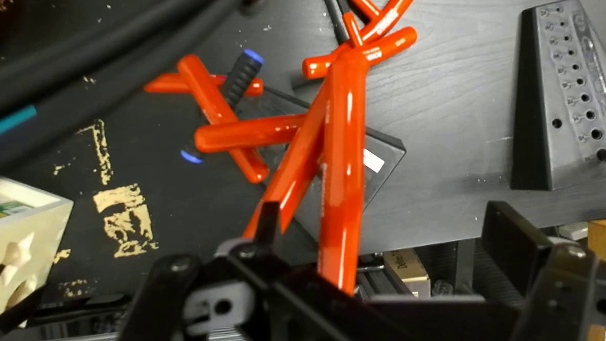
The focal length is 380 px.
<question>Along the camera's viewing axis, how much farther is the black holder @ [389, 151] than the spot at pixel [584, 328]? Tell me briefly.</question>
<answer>Estimated 0.303 metres.</answer>
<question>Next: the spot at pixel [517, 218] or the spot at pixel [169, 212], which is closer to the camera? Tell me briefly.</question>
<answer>the spot at pixel [517, 218]</answer>
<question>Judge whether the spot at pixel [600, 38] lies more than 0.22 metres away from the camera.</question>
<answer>yep</answer>
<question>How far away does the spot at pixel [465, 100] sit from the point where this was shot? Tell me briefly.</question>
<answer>0.422 metres or so.</answer>
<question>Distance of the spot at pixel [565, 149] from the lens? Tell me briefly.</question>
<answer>Estimated at 0.392 metres.</answer>
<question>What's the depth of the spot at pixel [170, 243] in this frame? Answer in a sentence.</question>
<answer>It's about 0.411 metres away.</answer>
